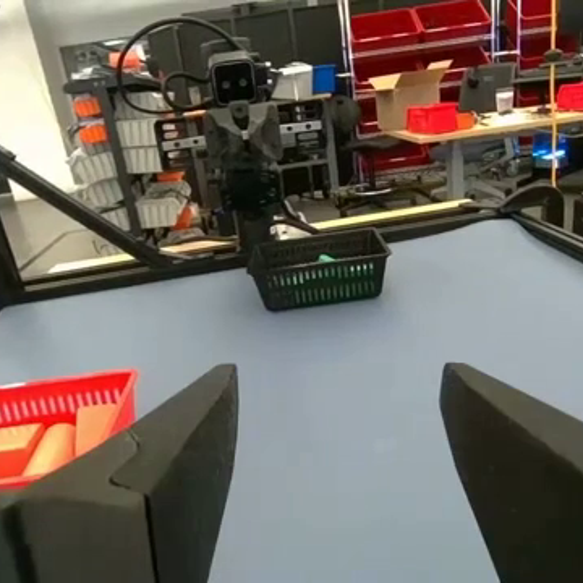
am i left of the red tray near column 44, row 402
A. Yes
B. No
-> B
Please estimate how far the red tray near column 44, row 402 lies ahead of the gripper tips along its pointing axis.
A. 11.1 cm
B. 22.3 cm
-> B
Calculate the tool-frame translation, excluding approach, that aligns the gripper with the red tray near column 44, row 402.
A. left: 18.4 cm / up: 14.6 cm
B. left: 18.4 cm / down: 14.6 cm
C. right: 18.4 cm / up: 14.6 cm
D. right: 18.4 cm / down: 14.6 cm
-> B
